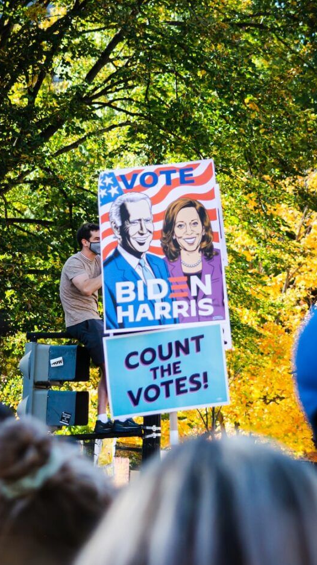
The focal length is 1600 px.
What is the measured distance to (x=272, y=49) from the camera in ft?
80.5

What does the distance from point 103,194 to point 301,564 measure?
34.3ft

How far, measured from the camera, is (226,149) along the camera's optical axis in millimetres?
25527

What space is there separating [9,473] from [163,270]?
30.8 ft

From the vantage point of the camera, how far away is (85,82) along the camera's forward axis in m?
25.5

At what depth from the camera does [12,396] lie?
115 feet

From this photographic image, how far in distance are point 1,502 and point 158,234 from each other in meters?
9.58

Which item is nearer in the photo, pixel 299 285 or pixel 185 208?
pixel 185 208

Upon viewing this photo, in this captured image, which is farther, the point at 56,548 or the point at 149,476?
the point at 56,548

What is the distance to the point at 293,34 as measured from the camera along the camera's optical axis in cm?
2423

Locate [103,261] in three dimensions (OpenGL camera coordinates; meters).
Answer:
(-0.40, 0.16, -11.66)

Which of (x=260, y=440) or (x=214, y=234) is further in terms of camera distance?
(x=214, y=234)

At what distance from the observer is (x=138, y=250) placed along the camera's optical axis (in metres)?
11.6

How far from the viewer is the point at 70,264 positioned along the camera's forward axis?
13718mm

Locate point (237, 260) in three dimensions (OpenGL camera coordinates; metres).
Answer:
(1.49, 0.41, -30.14)

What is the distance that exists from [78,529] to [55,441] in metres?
0.27

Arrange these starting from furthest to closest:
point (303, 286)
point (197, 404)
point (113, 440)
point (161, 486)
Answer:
point (303, 286) → point (113, 440) → point (197, 404) → point (161, 486)

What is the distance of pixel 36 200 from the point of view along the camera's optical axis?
32.3 m

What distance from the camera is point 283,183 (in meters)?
27.1

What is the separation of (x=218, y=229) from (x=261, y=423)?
894 inches

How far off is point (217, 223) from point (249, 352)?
20257mm

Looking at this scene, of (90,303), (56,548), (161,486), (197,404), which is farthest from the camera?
(90,303)

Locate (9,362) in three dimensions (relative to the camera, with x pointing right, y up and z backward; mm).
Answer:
(-2622, -1404, -28205)
